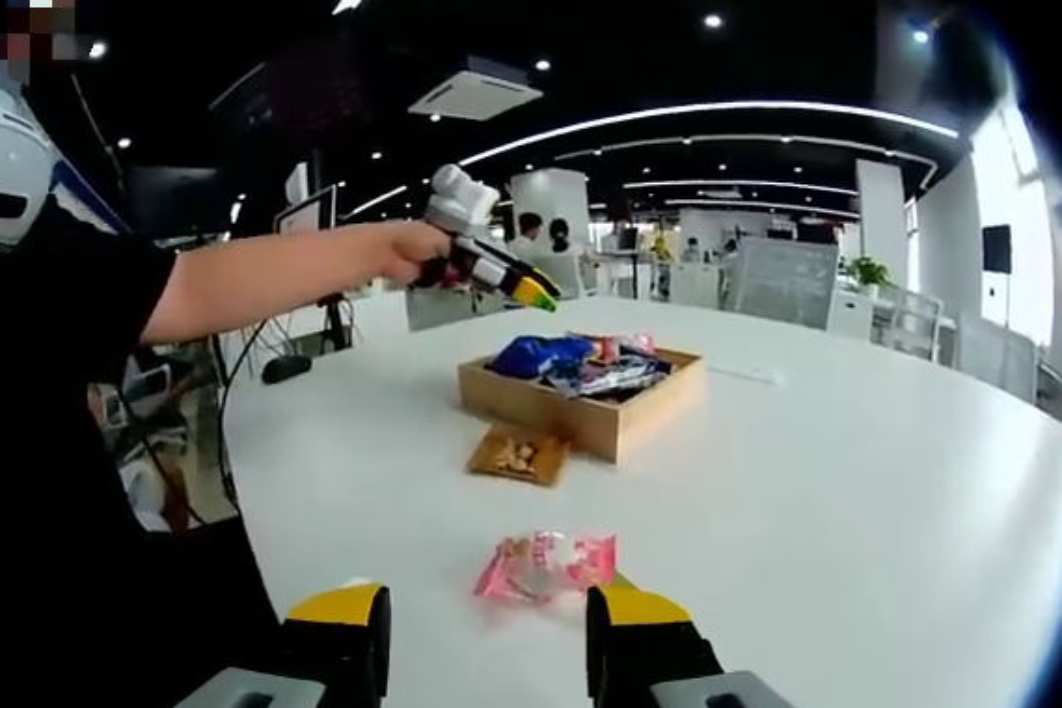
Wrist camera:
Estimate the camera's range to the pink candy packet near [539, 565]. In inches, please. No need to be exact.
7 in.
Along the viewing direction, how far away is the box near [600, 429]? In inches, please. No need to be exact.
12 in.
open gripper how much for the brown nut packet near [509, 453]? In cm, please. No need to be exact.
7 cm.
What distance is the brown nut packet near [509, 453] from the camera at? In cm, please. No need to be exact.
31 cm.
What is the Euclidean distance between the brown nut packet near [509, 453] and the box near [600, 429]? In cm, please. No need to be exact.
7 cm.
